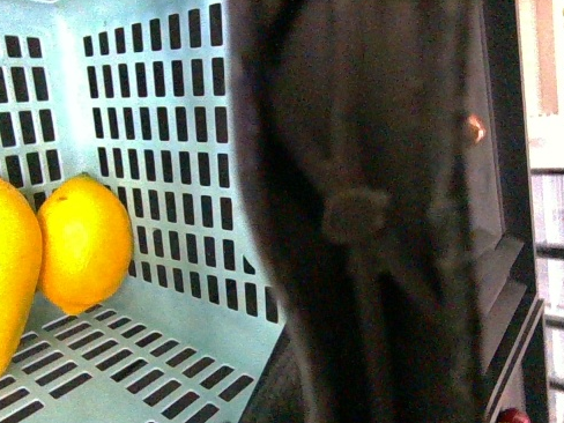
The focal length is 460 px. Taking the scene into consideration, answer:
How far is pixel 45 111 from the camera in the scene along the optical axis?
0.999 ft

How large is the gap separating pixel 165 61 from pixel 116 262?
13.8 cm

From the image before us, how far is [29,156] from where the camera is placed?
29.9 centimetres

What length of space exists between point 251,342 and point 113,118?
17.1 cm

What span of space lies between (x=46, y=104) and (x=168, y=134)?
0.296ft

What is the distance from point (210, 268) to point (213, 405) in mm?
82

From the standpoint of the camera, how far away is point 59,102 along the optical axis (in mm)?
308

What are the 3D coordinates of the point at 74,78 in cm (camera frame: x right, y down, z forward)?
(-13.9, -8.9, 30.7)

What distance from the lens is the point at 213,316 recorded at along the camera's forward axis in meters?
0.30

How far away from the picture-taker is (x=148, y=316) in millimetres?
321

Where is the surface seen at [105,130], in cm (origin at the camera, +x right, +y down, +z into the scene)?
(-11.8, -5.5, 30.9)

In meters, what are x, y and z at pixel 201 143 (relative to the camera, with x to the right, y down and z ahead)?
(-0.048, -0.041, 0.279)

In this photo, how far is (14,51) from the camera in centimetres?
28.6

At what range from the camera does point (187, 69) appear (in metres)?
0.27

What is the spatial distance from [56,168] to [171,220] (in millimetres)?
90

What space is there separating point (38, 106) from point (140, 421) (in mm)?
208

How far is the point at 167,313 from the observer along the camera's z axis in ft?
1.03

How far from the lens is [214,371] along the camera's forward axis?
282mm
